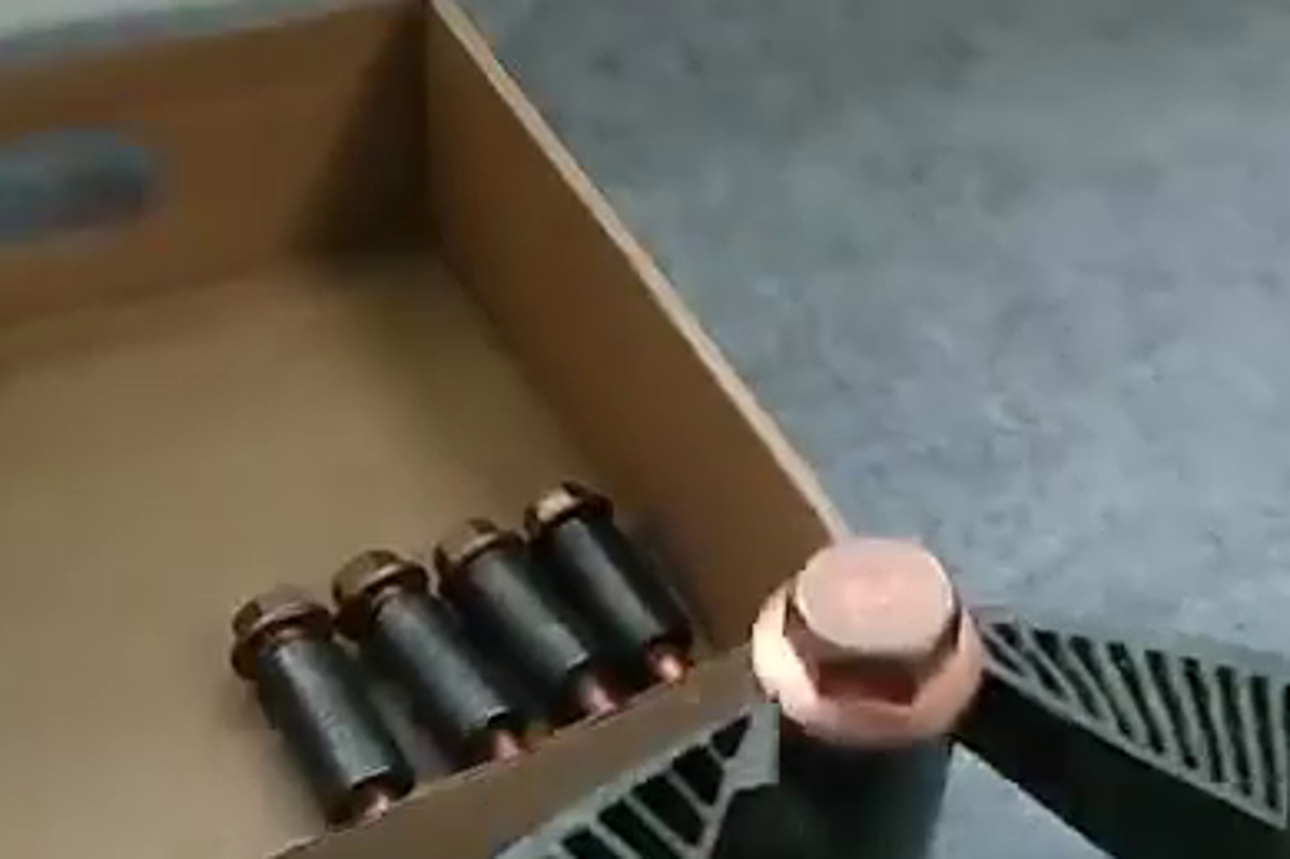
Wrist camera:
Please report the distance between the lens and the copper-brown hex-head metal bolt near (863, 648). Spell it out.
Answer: Twelve centimetres.
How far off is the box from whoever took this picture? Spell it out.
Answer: Thirty-five centimetres.
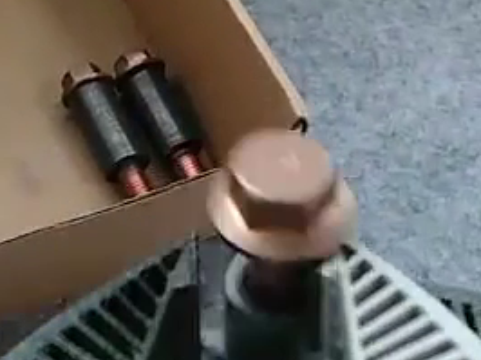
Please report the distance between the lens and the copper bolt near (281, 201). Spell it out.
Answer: Eleven centimetres.
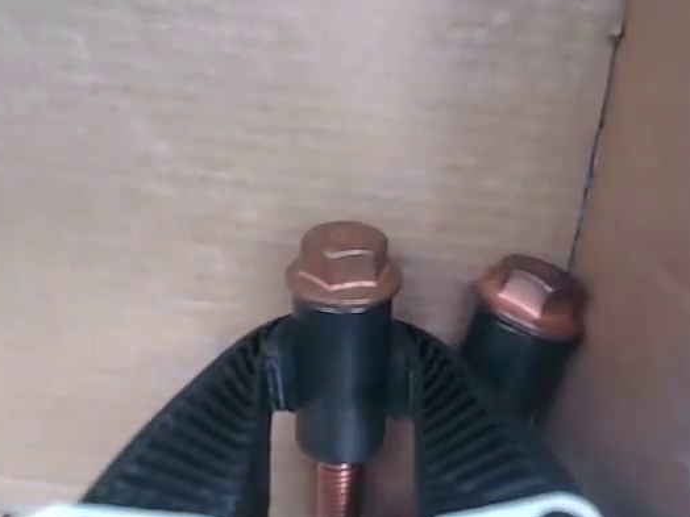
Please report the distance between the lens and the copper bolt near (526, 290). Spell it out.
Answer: Eleven centimetres.
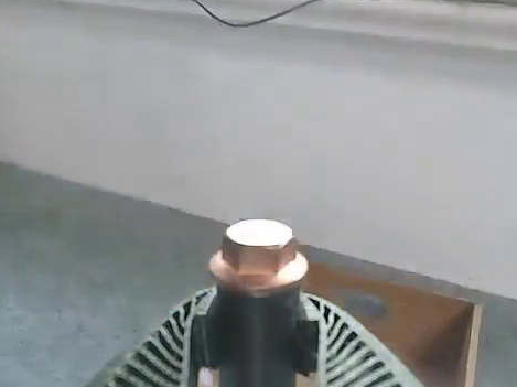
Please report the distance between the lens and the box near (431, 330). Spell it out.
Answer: Forty centimetres.
